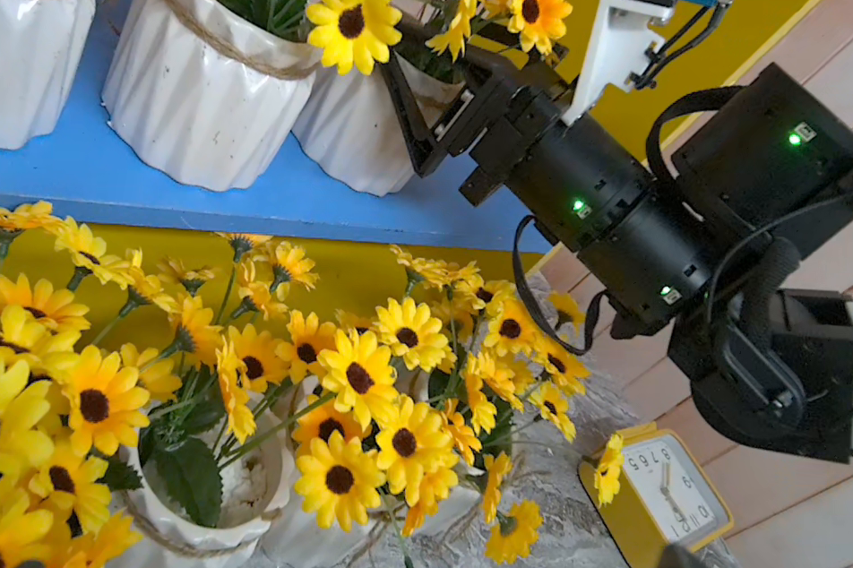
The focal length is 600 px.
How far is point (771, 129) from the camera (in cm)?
26.0
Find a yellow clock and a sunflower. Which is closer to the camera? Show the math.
Yellow clock: pixel (667, 508), depth ≈ 54.3 cm
Sunflower: pixel (351, 15), depth ≈ 23.9 cm
Comparison: 23.9 < 54.3
Closer to the camera: sunflower
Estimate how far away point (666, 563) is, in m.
0.094
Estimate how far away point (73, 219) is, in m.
0.239
